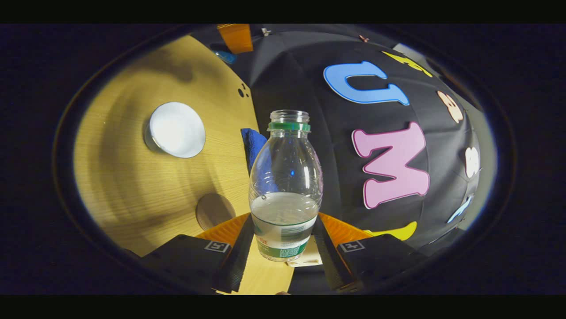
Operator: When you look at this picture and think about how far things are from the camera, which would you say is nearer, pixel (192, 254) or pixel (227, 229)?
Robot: Pixel (192, 254).
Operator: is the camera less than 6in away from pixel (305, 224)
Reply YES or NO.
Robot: YES.
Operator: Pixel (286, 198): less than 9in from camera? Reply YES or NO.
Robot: YES.
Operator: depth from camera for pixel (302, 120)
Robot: 4.1in.
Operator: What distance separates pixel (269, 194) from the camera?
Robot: 4.2in.
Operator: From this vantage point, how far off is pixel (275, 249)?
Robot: 4.8in.
